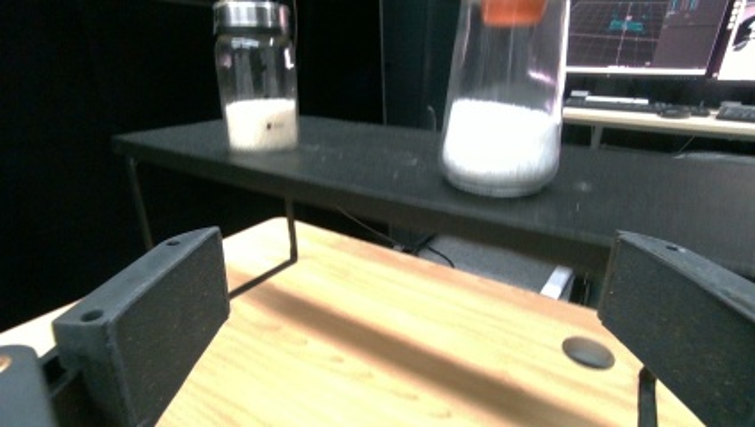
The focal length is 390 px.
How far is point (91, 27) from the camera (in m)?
0.90
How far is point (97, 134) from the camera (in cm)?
93.6
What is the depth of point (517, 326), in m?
0.35
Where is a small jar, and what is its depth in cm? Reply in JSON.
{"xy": [257, 75], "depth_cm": 28.4}
